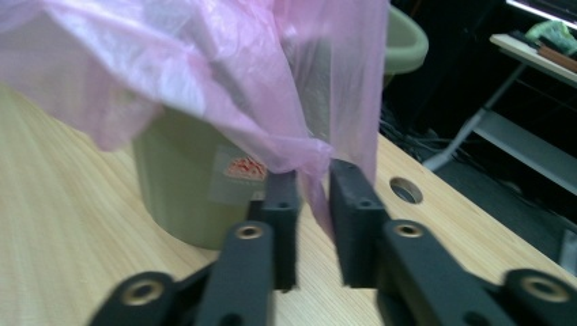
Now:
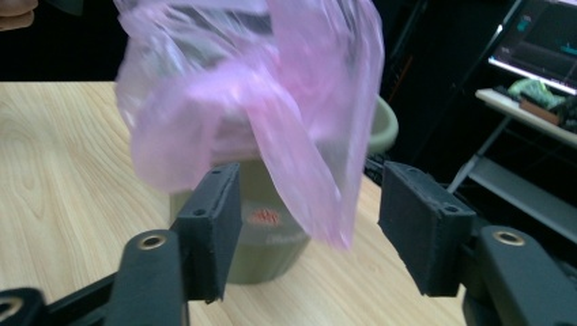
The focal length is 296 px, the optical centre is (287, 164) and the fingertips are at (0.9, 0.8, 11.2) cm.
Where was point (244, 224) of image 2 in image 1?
[215, 176]
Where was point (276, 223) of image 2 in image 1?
[263, 175]
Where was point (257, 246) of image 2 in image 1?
[240, 206]
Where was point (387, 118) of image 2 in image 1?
[412, 35]
